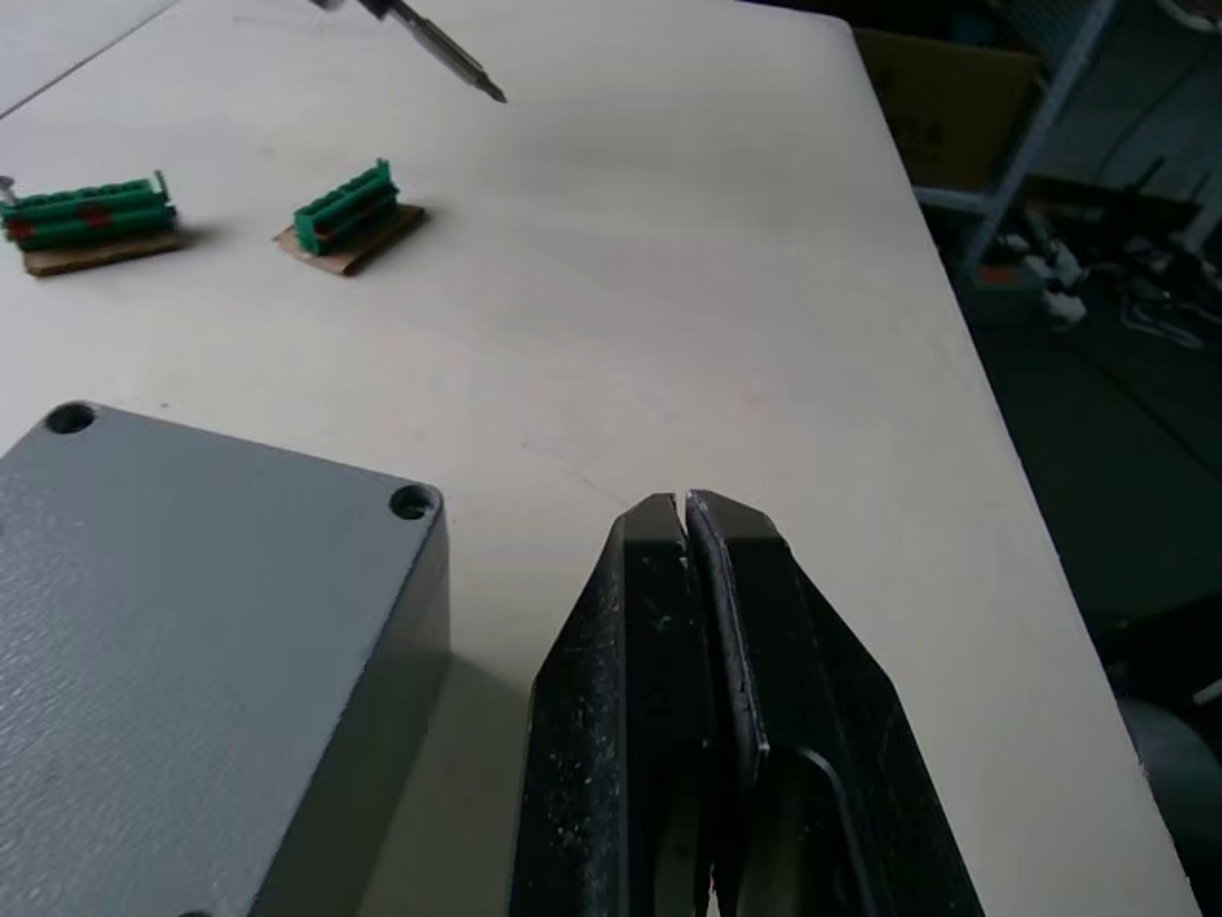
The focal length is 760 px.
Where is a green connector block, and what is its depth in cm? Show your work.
Location: (363, 201)
Endpoints: (334, 189), (360, 231)
Apparent span = sqrt((360 - 334)^2 + (231 - 189)^2) = 49 px
Actual span: about 1.6 cm
Distance = focal length * actual span / apparent span = 760 * 1.6 / 49 = 24.8 cm
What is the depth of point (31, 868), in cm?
8.6
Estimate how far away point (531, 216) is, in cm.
29.8
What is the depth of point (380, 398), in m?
0.22
